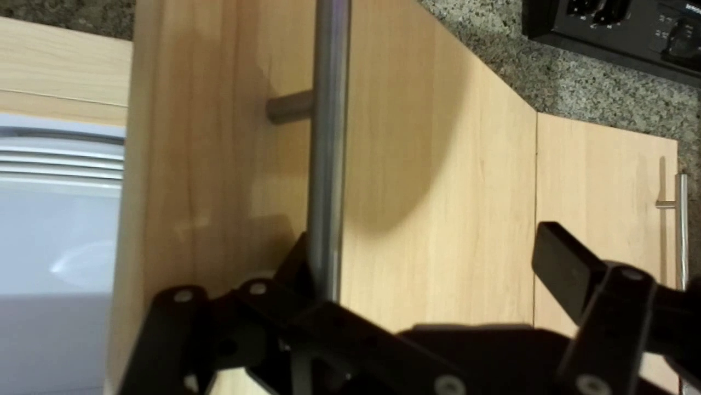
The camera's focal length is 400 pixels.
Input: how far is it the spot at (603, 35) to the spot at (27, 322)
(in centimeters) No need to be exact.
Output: 102 cm
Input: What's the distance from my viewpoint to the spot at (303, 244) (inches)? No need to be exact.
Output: 5 in
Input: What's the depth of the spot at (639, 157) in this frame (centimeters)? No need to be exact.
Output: 49 cm
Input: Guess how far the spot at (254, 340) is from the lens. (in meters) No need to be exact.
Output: 0.11 m
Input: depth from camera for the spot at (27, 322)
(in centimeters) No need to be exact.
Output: 46 cm
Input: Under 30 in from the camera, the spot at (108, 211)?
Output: yes
